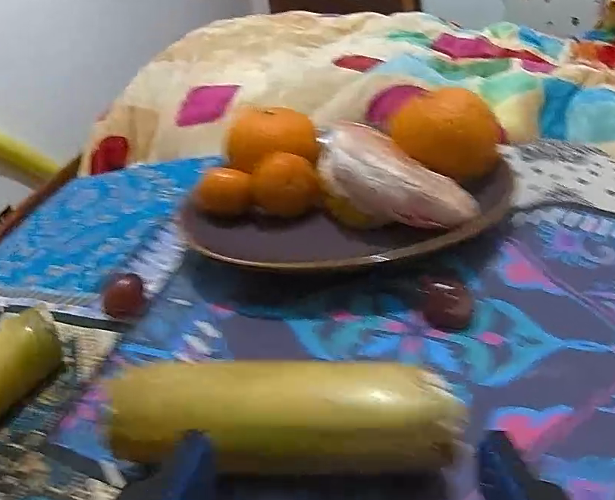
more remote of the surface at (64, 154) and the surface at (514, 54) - the surface at (64, 154)
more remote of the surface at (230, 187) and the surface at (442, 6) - the surface at (442, 6)
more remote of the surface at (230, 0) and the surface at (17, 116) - the surface at (230, 0)
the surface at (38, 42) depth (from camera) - 1.26 meters
